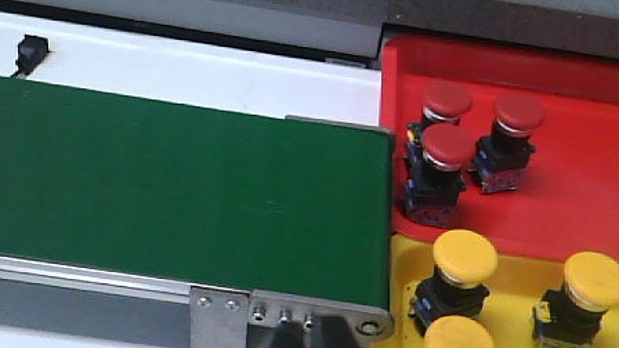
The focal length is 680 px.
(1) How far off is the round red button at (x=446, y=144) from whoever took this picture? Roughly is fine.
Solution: 46 cm
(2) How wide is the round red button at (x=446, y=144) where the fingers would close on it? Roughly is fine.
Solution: 4 cm
